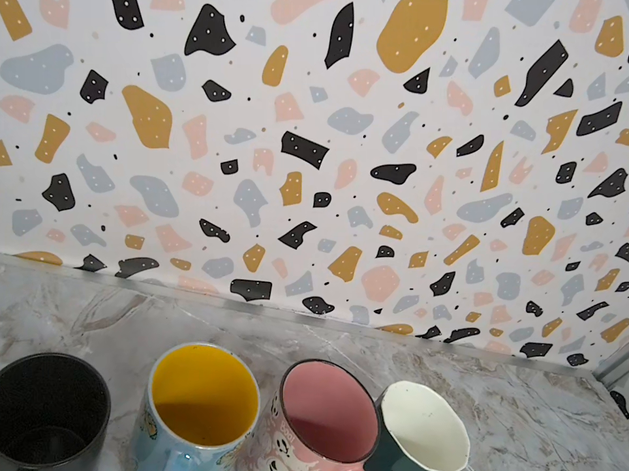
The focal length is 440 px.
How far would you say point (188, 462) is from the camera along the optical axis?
0.268 meters

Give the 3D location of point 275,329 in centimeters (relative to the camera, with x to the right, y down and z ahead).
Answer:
(-5.2, 11.4, 54.5)

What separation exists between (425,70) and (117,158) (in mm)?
316

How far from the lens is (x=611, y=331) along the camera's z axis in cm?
77.8

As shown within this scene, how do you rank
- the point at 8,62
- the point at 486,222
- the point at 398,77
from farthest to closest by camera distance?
the point at 486,222 → the point at 398,77 → the point at 8,62

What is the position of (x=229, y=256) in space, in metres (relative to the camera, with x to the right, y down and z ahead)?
(-0.109, 0.027, 0.542)

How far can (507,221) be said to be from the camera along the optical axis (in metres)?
0.598

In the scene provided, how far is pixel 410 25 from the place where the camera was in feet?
1.424

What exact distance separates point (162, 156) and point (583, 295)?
639 mm

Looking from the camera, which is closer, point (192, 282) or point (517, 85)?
point (517, 85)

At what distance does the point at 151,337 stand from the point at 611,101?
1.786 feet

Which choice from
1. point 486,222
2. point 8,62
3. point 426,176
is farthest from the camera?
point 486,222

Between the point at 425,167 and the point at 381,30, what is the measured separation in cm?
15.4

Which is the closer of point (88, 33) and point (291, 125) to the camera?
point (88, 33)

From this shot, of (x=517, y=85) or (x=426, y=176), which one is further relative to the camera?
(x=426, y=176)

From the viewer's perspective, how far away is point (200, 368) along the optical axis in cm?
34.1

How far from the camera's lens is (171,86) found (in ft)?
1.361

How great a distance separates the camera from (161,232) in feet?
1.646

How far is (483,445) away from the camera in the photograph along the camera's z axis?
55.0 centimetres

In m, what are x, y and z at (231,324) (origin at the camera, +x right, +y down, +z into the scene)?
(-0.103, 0.103, 0.520)

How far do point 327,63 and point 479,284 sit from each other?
379 millimetres

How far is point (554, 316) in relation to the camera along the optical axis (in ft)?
2.384

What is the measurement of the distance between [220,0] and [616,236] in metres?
0.580
